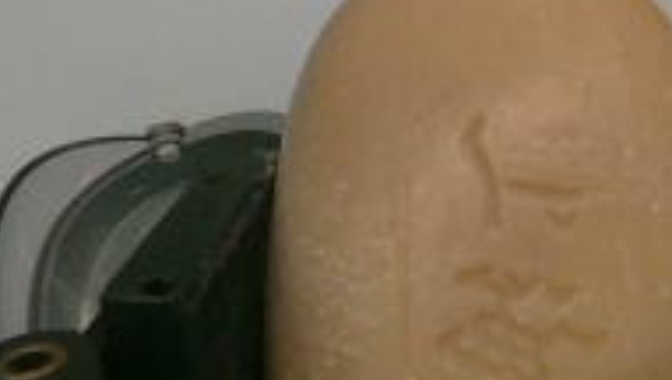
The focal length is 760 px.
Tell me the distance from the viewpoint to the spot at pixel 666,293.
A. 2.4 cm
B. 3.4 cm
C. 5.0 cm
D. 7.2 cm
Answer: D
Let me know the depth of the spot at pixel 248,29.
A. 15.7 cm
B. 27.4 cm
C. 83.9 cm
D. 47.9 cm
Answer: B
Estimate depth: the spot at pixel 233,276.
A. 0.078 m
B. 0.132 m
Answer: A
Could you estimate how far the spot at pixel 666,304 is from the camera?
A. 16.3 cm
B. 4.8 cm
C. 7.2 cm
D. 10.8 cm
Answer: C
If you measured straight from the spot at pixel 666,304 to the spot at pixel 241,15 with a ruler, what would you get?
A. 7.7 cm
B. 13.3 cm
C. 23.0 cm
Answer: C
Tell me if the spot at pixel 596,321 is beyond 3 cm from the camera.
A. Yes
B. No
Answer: A
